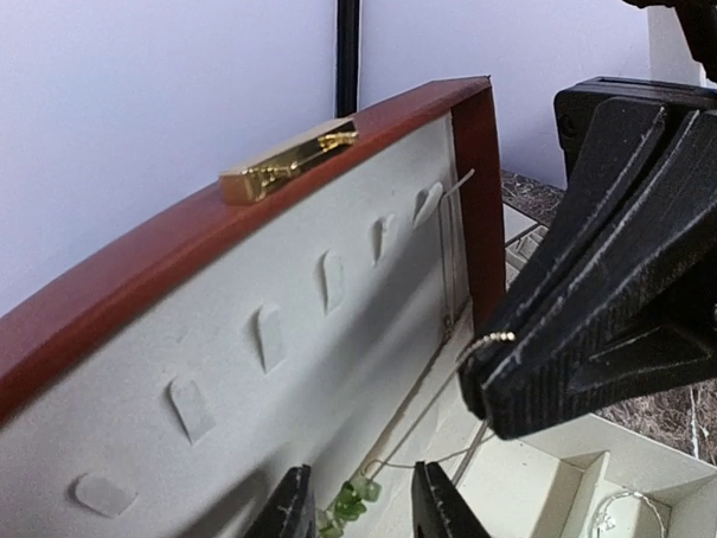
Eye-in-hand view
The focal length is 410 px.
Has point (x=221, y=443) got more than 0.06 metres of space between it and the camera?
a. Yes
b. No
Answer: a
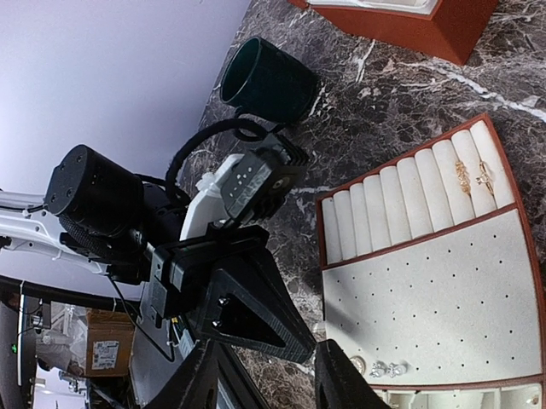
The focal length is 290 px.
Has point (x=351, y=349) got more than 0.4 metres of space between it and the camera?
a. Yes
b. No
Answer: b
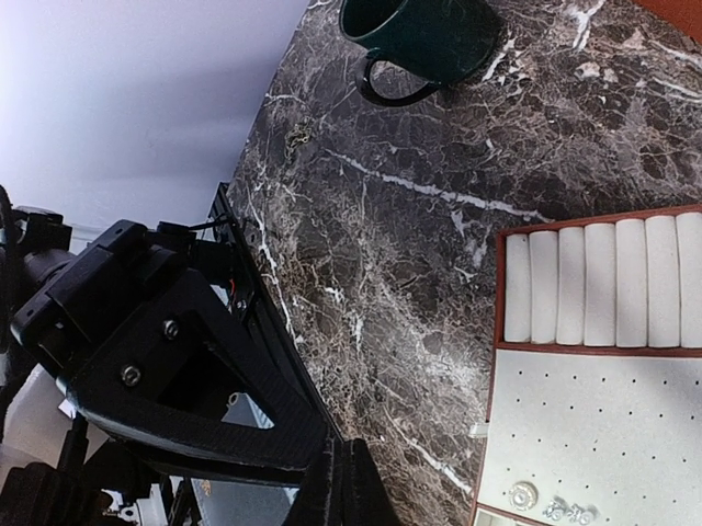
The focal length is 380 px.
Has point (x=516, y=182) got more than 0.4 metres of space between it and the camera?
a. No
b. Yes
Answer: a
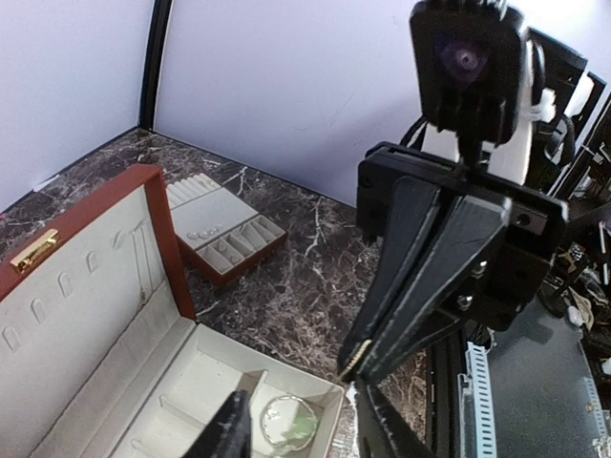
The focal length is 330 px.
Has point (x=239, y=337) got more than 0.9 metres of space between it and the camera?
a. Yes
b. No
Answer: b
